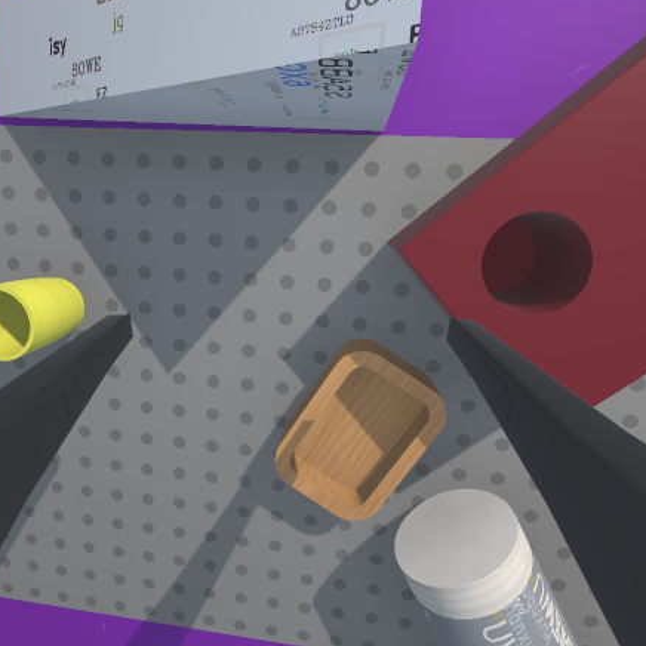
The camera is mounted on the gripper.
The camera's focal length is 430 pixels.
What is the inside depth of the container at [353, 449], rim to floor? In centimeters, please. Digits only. 1.3
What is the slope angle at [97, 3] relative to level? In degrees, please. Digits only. 28
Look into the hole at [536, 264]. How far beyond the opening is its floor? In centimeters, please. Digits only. 4.5
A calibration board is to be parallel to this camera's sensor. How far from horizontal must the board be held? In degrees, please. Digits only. 14
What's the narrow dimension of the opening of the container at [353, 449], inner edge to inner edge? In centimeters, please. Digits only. 4.0
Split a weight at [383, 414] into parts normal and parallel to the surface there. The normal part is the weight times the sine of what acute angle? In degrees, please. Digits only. 90
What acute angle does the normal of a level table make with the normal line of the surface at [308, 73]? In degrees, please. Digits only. 90
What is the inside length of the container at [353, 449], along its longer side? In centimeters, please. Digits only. 6.2
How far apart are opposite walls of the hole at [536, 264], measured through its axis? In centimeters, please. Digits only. 3.5
